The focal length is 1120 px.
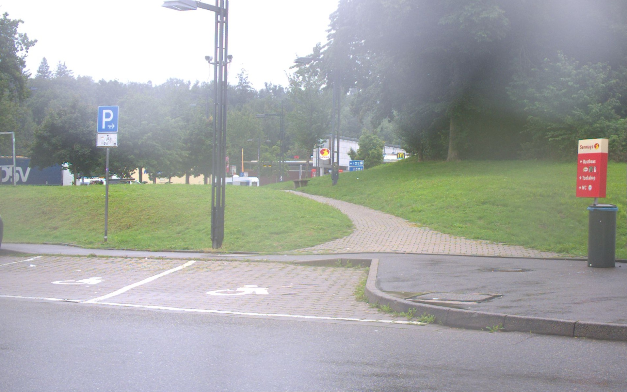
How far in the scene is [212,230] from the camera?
85.5 feet

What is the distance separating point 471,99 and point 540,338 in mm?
34850

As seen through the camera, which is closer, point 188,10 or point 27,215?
point 188,10

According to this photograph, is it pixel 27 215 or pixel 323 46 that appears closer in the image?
pixel 27 215

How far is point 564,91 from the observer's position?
40455 mm

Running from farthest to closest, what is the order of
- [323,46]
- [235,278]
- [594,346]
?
1. [323,46]
2. [235,278]
3. [594,346]

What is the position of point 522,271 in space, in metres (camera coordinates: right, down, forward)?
(3.19, 1.20, 16.93)

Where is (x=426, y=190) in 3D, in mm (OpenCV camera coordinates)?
(3618, -40, 35264)

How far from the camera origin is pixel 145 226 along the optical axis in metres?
27.6

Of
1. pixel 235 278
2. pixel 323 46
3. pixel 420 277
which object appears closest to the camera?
pixel 420 277

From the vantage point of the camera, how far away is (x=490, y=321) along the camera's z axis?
11.5m

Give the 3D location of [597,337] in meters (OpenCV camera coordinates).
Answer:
(2.70, 1.36, 10.56)

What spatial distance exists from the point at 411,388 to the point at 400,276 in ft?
25.8

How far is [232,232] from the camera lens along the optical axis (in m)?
25.3

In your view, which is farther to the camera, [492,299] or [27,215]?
[27,215]

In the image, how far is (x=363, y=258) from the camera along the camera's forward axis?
63.2ft

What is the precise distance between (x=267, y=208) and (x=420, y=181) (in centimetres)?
1246

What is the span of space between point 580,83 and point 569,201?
11.8 m

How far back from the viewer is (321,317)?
42.4 ft

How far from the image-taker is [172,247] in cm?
2381

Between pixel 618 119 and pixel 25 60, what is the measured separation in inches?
1128

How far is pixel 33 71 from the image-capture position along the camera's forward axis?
5576 cm

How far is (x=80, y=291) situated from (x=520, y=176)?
21.2 meters
